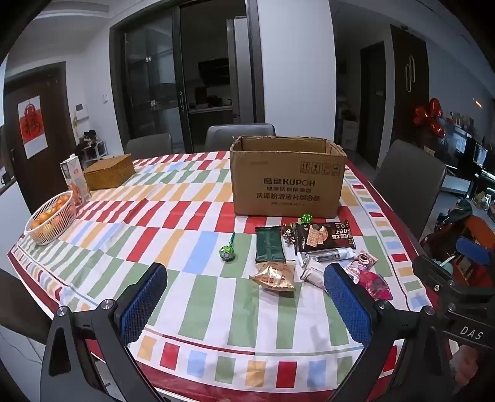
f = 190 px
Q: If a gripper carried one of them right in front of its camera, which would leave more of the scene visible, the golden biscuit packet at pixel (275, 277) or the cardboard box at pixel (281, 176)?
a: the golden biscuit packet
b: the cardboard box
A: a
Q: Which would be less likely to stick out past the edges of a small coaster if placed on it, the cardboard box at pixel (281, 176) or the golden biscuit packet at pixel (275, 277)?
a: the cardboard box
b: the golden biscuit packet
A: b
